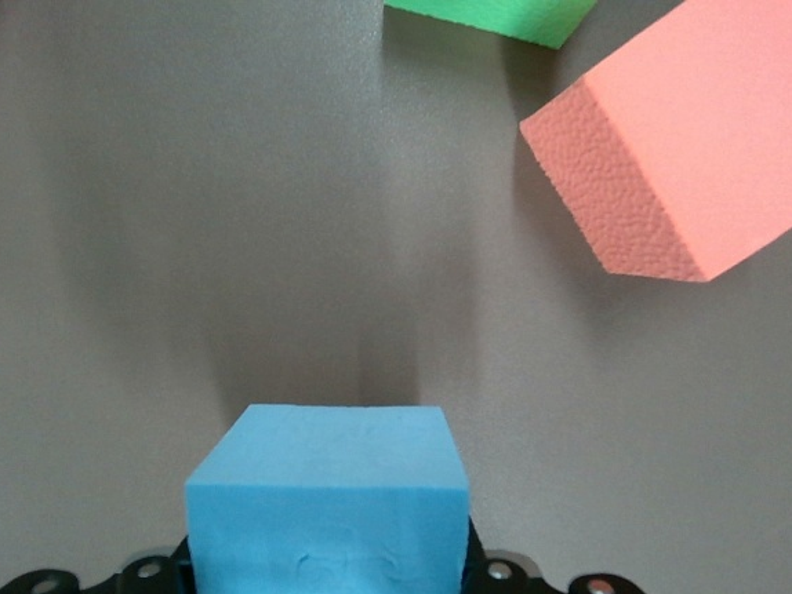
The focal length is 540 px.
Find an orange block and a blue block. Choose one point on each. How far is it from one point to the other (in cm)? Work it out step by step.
Orange block: pixel (674, 152), depth ≈ 12.6 cm
Blue block: pixel (330, 510), depth ≈ 10.8 cm
Gap in the image plane ≈ 11.3 cm
Depth gap = 12.6 − 10.8 = 1.8 cm
Straight-line distance = √(gap in the image plane² + depth gap²) = √(11.3² + 1.8²) = 11.4 cm
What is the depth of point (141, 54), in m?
0.178
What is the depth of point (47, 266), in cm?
18.9
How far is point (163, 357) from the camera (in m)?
0.194
